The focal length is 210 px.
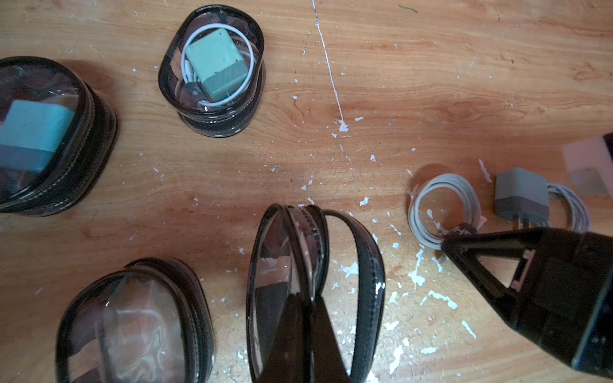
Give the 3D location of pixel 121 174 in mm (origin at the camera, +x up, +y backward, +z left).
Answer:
(9, -180, 158)

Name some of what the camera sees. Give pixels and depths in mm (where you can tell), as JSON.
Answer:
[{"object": "teal plug", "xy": [215, 63], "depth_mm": 181}, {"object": "open case", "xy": [278, 251]}]

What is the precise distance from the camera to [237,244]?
184mm

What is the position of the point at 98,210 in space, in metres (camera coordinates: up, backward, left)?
(-0.019, -0.171, 0.169)

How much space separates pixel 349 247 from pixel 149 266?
15.7 centimetres

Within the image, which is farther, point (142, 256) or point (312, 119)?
point (312, 119)

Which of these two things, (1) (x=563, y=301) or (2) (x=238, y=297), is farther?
(2) (x=238, y=297)

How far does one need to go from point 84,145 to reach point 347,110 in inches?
8.86

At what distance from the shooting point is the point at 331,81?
23.6cm

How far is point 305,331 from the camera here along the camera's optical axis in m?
0.07

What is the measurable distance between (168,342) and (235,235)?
7.7 cm

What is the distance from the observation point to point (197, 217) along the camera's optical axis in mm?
183

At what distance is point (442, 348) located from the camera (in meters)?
0.20

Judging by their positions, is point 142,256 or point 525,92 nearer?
point 142,256

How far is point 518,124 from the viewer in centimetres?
27.1

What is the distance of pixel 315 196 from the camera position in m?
0.20

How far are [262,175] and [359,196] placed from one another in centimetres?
9.6

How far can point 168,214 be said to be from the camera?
0.589 feet
